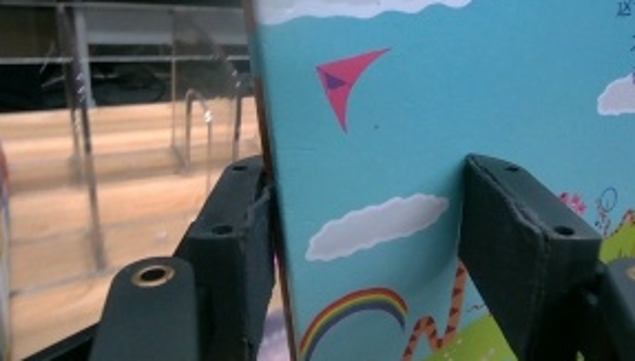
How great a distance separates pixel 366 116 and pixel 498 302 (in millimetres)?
38

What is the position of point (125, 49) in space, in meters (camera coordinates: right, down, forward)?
(-0.141, -0.096, 0.348)

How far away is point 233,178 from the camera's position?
0.292ft

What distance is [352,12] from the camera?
71 millimetres

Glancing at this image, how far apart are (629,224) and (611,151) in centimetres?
3.6

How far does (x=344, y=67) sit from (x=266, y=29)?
0.014 metres

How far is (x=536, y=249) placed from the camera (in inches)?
2.67

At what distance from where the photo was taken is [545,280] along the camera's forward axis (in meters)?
0.067

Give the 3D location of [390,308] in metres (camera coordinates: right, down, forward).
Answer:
(0.014, 0.025, 0.095)

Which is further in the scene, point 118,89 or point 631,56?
point 118,89

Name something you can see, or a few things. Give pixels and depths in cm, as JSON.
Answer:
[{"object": "book", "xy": [521, 45], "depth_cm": 8.7}]

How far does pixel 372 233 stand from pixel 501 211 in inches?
0.93

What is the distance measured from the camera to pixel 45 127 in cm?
41.9

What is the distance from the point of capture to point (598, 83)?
9.9 cm

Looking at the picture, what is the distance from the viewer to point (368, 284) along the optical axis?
0.092 m

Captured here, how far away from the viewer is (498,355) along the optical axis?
12.2 centimetres

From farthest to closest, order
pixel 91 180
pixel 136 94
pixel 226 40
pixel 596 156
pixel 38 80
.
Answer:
pixel 136 94 > pixel 38 80 > pixel 226 40 > pixel 91 180 > pixel 596 156

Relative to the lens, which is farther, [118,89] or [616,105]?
[118,89]
